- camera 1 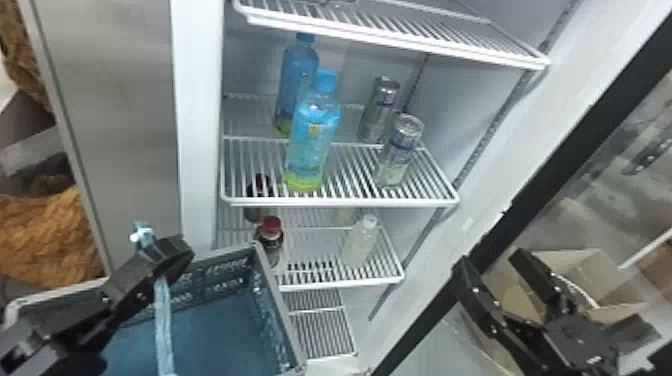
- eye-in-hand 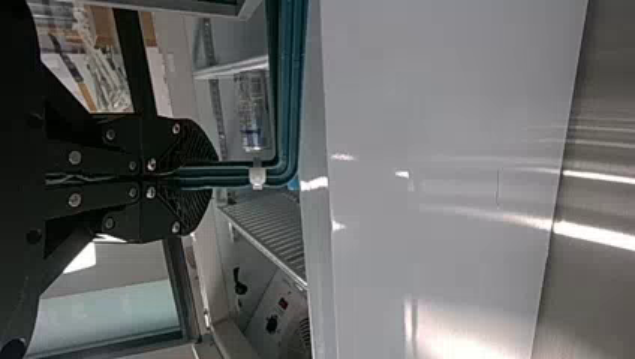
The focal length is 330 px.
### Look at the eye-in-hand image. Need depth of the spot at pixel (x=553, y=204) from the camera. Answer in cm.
Depth: 52.7 cm.

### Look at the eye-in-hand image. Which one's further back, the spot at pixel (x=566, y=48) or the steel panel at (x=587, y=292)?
My answer is the steel panel at (x=587, y=292).

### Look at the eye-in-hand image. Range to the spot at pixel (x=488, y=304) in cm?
Its depth is about 46.2 cm.

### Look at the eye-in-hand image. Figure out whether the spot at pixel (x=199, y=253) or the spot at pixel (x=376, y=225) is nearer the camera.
I'd say the spot at pixel (x=376, y=225).

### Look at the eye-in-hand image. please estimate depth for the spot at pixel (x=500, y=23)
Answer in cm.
Roughly 33.5 cm.

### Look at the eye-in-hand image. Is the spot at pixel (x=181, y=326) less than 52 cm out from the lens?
No

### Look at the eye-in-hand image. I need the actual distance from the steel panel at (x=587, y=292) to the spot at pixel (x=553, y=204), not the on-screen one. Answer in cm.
That's roughly 15.1 cm.

